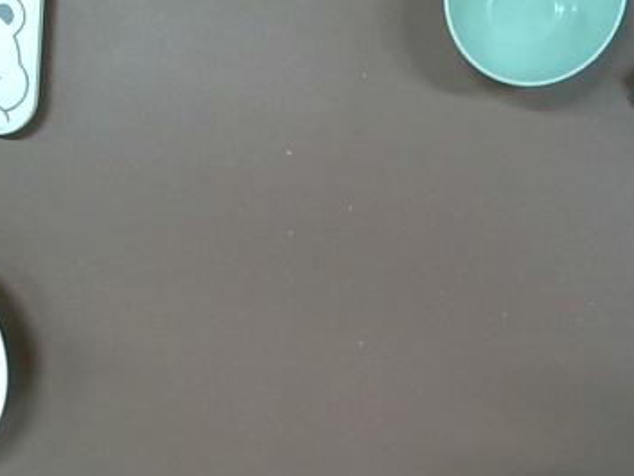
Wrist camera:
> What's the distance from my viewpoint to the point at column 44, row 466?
61.4 centimetres
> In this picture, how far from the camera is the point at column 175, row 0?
56.0 centimetres
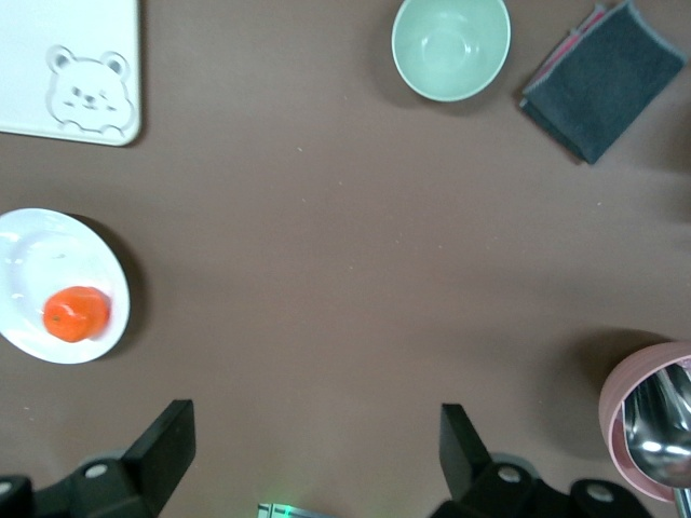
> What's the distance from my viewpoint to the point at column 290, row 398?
61.0 centimetres
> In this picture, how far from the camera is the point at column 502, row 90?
47.9 centimetres
